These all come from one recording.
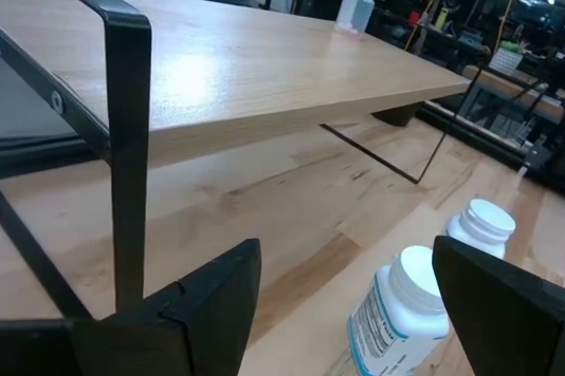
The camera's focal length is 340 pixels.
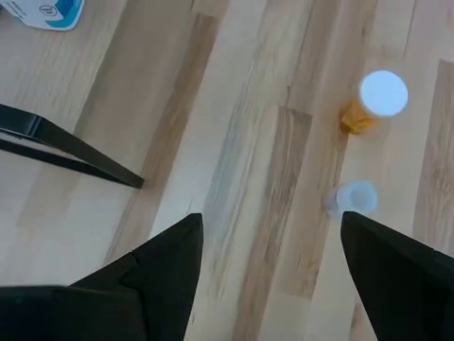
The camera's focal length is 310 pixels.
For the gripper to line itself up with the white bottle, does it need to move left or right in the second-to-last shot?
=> Right
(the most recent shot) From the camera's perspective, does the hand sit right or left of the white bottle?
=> Right
